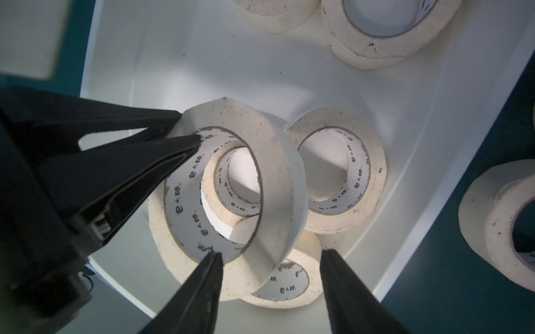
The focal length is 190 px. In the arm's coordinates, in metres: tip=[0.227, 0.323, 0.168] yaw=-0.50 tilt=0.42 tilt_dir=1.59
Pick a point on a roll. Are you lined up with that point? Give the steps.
Roll: at (483, 225)
Spot straight below the gripper: (271, 255)
Gap right in the image ≈ 0.191 m
Gap up in the image ≈ -0.015 m (measured parallel to the ground, though from here the point appears above the landing spot)
Image right, in the arm's axes = (cos(yaw), sin(yaw)) = (cos(-0.50), sin(-0.50)) = (0.878, -0.479)
Image up, in the arm's axes = (-sin(yaw), cos(yaw)) = (0.479, 0.878)
Move = gap right × image right + gap up × image up = 0.191 × (0.878, -0.479) + (-0.015) × (0.479, 0.878) = (0.161, -0.105) m
New position = tip + move = (0.227, 0.323) + (0.161, -0.105) = (0.388, 0.218) m
Distance to move = √(0.161² + (-0.105)²) = 0.192 m
Lined up (within 0.02 m)? 0.192 ≥ 0.02, so no
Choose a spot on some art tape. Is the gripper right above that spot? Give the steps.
Art tape: at (366, 50)
Spot straight below the gripper: (271, 255)
Gap right in the image ≈ 0.072 m
Gap up in the image ≈ 0.144 m
Image right, in the arm's axes = (cos(yaw), sin(yaw)) = (cos(-0.50), sin(-0.50)) = (0.878, -0.479)
Image up, in the arm's axes = (-sin(yaw), cos(yaw)) = (0.479, 0.878)
Move = gap right × image right + gap up × image up = 0.072 × (0.878, -0.479) + 0.144 × (0.479, 0.878) = (0.132, 0.092) m
New position = tip + move = (0.227, 0.323) + (0.132, 0.092) = (0.359, 0.415) m
Distance to move = √(0.132² + 0.092²) = 0.161 m
Lined up (within 0.02 m)? 0.161 ≥ 0.02, so no
